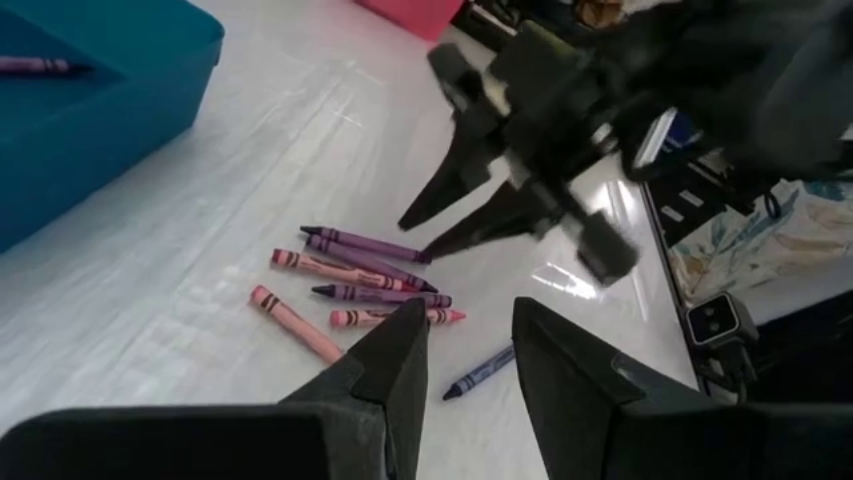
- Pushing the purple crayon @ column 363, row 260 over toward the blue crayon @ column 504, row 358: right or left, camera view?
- right
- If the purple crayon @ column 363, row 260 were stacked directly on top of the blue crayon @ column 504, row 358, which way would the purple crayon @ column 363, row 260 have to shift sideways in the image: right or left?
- right
